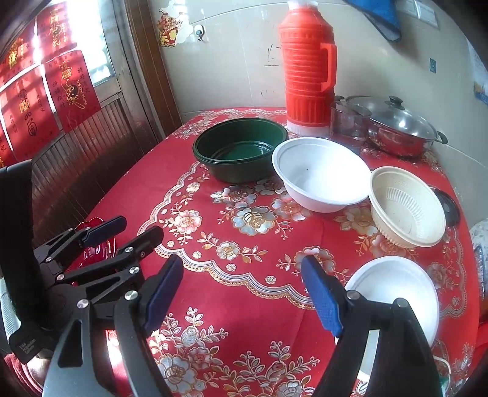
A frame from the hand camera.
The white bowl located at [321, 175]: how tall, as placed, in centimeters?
It stands 6.1 centimetres high.
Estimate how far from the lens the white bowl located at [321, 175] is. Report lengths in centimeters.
I'd estimate 29.7 centimetres.
